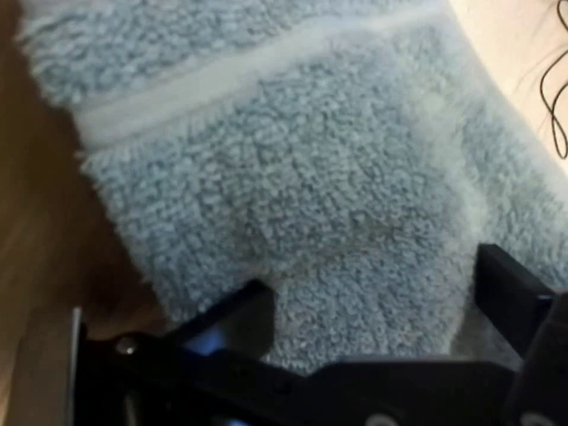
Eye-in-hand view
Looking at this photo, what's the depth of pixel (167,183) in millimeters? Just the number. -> 111
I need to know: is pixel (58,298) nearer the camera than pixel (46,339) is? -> No.
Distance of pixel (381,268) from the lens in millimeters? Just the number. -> 131
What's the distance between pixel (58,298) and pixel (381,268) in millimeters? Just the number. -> 97
